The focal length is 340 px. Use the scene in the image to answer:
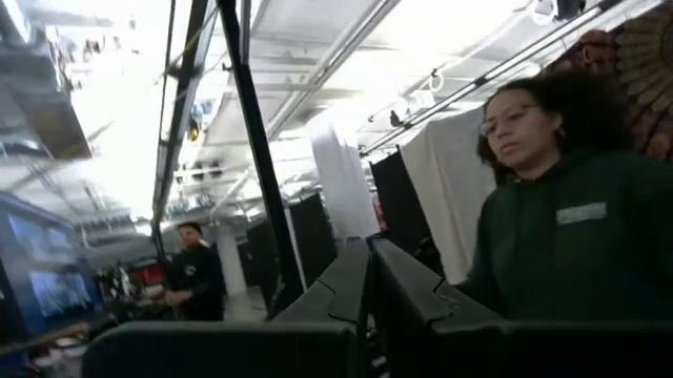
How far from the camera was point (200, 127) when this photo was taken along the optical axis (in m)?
3.393

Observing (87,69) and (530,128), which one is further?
(87,69)

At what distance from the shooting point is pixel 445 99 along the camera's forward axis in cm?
393.0

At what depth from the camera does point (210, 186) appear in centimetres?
378.2

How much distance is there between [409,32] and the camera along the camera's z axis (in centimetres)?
313.4

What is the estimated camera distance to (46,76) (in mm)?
2397

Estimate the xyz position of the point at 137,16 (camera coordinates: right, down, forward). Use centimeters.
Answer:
(-133.8, -116.6, 222.9)

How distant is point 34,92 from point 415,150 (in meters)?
2.777

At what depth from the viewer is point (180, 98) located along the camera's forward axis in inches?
103.00

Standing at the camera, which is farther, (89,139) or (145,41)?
(89,139)

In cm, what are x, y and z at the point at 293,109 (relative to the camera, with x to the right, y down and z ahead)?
(-47.9, -86.8, 358.5)

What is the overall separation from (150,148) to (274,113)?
129.2 centimetres

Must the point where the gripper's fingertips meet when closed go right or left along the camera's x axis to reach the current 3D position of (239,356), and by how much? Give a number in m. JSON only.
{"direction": "left", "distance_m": 0.021}

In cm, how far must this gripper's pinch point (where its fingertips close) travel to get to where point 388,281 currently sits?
2.9

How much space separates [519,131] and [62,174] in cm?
389.8

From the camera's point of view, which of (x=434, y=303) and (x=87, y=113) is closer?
(x=434, y=303)

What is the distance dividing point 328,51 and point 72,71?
200.6cm

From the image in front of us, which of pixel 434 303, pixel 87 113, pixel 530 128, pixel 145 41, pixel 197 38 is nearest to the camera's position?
pixel 434 303

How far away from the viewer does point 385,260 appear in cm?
8.7

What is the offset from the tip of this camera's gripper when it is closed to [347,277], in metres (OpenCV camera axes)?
(-0.008, 0.000, -0.034)

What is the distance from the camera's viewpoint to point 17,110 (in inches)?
99.71

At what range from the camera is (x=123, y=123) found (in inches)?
117.93

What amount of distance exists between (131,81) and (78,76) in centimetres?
34.0

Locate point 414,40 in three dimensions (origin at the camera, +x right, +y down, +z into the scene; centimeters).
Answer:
(72.6, -146.3, 326.3)

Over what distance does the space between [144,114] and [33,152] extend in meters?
0.943

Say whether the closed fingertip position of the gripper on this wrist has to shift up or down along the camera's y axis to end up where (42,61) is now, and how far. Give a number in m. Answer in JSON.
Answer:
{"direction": "up", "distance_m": 0.915}

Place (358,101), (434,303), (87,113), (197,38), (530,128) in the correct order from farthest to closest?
(358,101) > (87,113) > (197,38) > (530,128) > (434,303)
